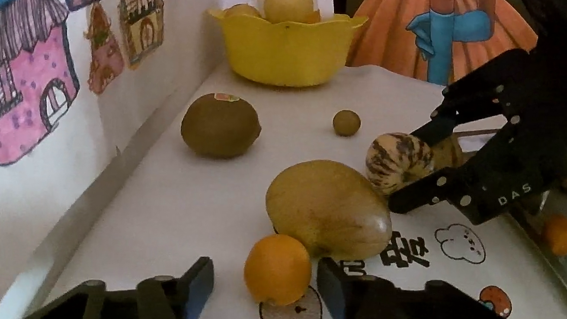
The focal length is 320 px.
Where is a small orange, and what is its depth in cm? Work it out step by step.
Position in the image: (277, 269)
Edges: (271, 304), (284, 235)
Size in pixels = sqrt((284 - 271)**2 + (304 - 235)**2) = 70 px
Physical size ~ 3.3 cm
Distance = focal length * physical size / size in pixels = 320 * 3.3 / 70 = 15.1 cm
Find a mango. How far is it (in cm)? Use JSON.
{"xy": [329, 211], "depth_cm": 15.6}
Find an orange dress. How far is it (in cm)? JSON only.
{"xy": [394, 23], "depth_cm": 66.6}
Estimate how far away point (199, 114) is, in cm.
24.8
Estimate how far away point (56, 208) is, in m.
0.144
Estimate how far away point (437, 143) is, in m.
0.230
